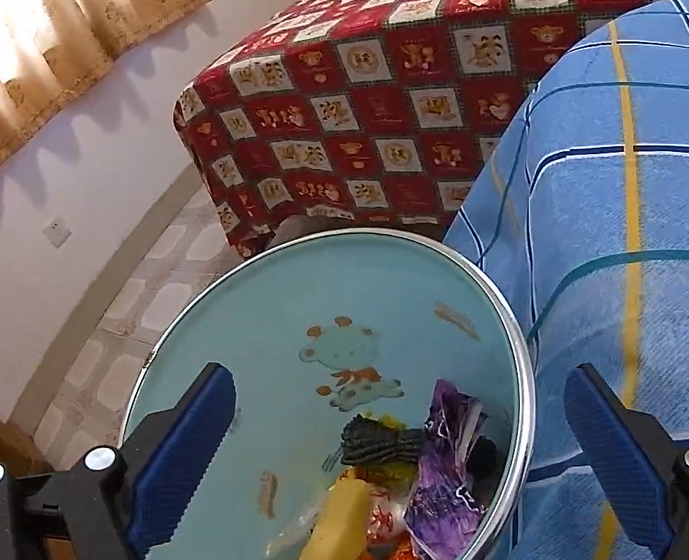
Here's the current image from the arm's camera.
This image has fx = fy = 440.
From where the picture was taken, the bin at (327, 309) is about 30 cm away.
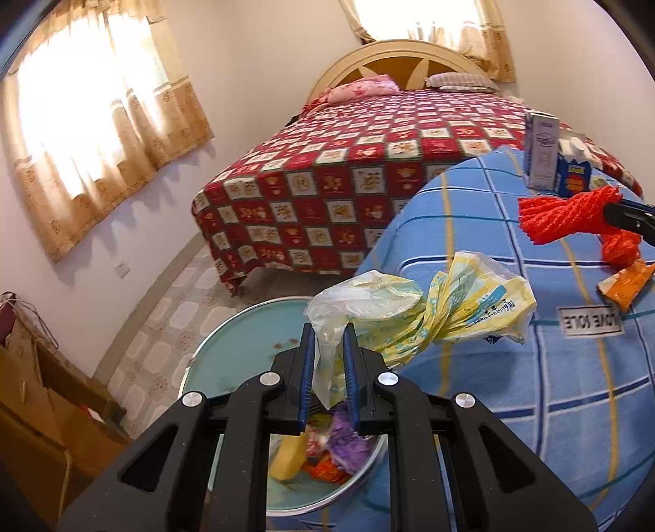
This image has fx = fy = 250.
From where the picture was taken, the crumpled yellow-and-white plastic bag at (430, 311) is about 12 cm away.
